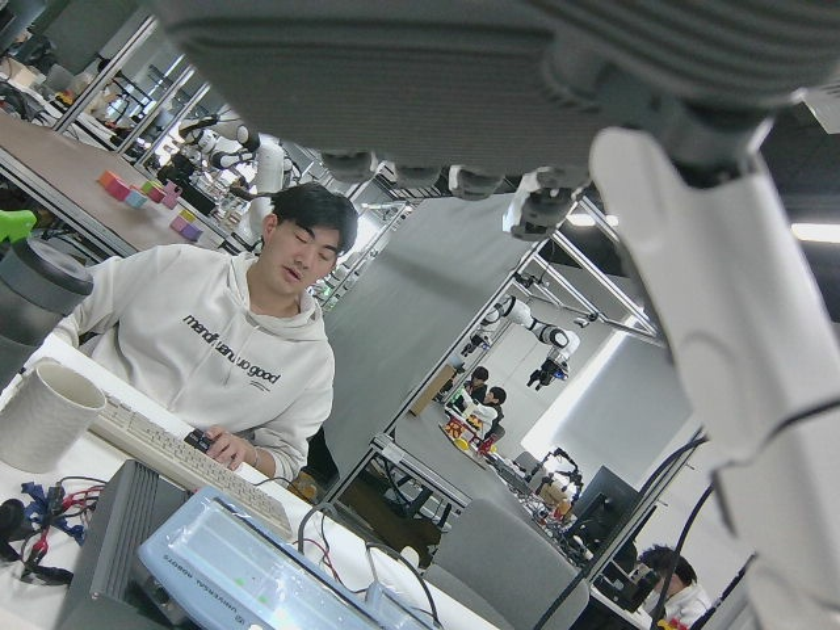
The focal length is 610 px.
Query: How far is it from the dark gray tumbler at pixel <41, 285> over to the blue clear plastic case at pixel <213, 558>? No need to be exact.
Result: I get 30 cm.
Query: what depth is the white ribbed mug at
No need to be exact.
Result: About 64 cm.
